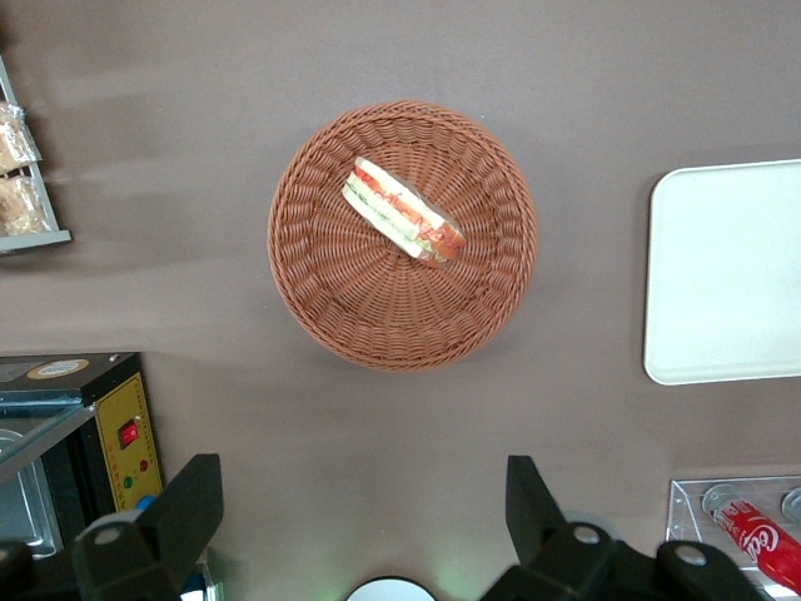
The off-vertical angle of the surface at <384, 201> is 41 degrees.
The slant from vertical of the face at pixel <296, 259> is 33 degrees.
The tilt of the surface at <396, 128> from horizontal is 62 degrees.
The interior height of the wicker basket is 4.6 centimeters.
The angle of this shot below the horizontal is 76 degrees.
